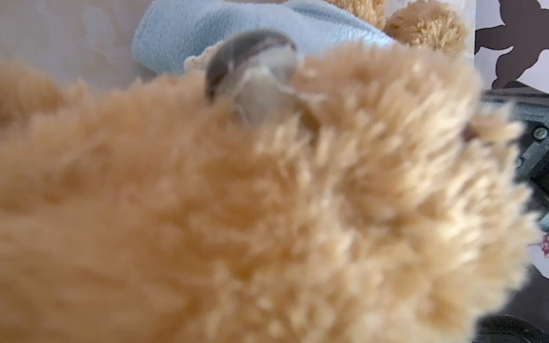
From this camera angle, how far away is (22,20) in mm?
128

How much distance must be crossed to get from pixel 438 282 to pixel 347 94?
0.104 feet

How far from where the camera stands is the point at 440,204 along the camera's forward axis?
59 millimetres

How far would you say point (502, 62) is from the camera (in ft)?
2.072

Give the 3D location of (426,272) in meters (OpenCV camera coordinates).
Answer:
(0.024, 0.015, 0.058)

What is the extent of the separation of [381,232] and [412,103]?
2.0cm

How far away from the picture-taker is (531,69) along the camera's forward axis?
611mm

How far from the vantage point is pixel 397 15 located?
0.265 m

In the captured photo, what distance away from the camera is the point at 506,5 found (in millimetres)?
606

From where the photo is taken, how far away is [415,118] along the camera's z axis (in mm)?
59

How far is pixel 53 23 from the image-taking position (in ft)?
0.444

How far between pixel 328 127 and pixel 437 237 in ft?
0.078

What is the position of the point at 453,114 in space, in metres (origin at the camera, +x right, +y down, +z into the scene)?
(0.029, -0.008, 0.061)
